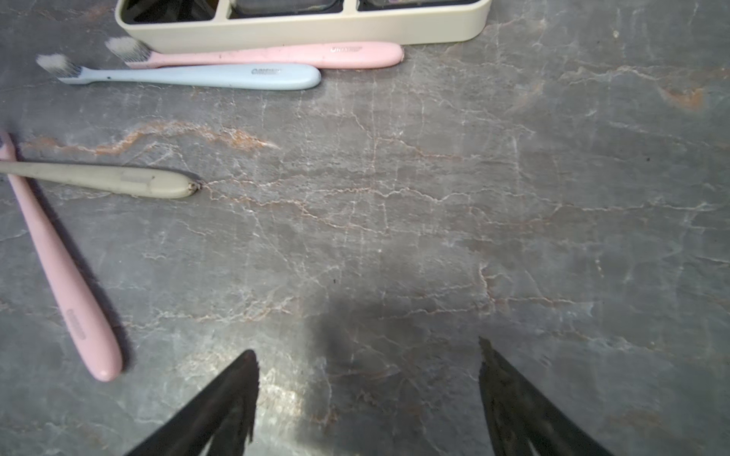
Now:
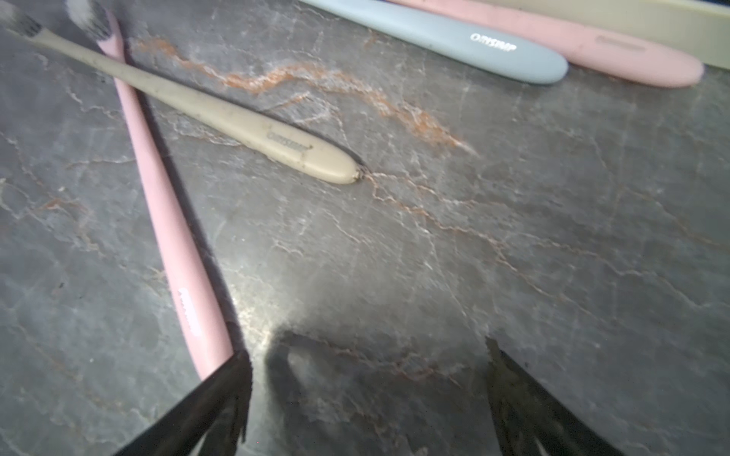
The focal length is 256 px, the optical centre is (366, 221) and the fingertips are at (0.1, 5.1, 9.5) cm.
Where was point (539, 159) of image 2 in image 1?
[320, 137]
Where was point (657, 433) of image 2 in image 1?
[430, 297]
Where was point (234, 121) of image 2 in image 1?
[96, 176]
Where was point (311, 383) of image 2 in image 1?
[184, 351]
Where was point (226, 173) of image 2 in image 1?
[102, 217]
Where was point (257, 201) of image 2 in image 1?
[127, 230]
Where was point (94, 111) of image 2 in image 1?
out of view
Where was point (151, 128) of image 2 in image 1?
[41, 202]
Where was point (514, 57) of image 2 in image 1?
[284, 76]
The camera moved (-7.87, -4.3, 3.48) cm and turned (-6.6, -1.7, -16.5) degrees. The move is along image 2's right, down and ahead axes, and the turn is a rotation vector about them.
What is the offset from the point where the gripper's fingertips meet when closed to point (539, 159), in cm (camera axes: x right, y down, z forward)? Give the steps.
Same point in image 1: (320, 137)
Lens distortion: small
Corrected for the turn = (320, 137) rotated by (6.6, 1.7, 16.5) degrees = (357, 94)
Disparity in x = 357 - 539 = -182 px
Pixels from centre = 357 - 366 = -9 px
Depth = (focal length * move right - pixels from centre * move ahead) / disparity = (256 * (-7.87) - (-9) * 3.48) / (-182) = (-2014.72 - (-31.32)) / (-182) = -1983.4 / (-182) = 10.9 cm
Right of the camera = (x - centre x) * depth / focal length = (539 - 366) * 10.9 / 256 = 7.4 cm
Down from the camera = (y - centre y) * depth / focal length = (159 - 221) * 10.9 / 256 = -2.6 cm
From the fingertips = (right, down, depth) - fingertips = (7.4, -2.6, 10.9) - (0.1, 5.1, 9.5) = (7.3, -7.7, 1.4) cm
Would the fingertips close on that exact spot? no
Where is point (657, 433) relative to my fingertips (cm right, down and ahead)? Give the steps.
Same point in image 1: (430, 297)
Lens distortion: small
Corrected for the turn = (430, 297) rotated by (6.6, 1.7, 16.5) degrees = (416, 282)
Disparity in x = 416 - 657 = -241 px
Pixels from centre = 416 - 366 = 50 px
Depth = (focal length * move right - pixels from centre * move ahead) / disparity = (256 * (-7.87) - 50 * 3.48) / (-241) = (-2014.72 - 174) / (-241) = -2188.72 / (-241) = 9.1 cm
Right of the camera ~ 10.4 cm
Down from the camera ~ 7.0 cm
From the fingertips = (right, down, depth) - fingertips = (10.4, 7.0, 9.1) - (0.1, 5.1, 9.5) = (10.3, 1.9, -0.4) cm
Would the fingertips close on that exact spot? no
